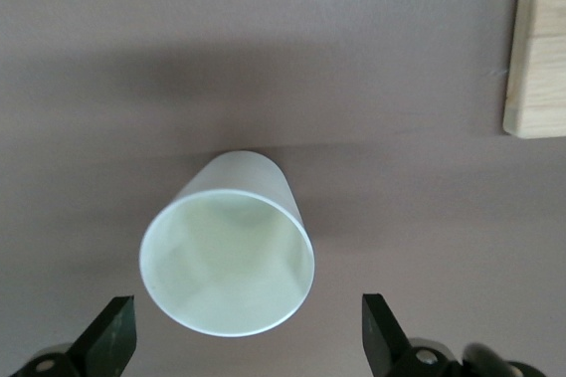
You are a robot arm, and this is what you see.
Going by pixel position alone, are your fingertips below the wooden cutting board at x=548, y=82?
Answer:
Yes
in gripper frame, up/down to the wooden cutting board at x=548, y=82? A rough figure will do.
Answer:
Up by 96 mm
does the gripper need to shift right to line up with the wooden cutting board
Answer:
Yes
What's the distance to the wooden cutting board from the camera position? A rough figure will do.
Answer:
203 mm
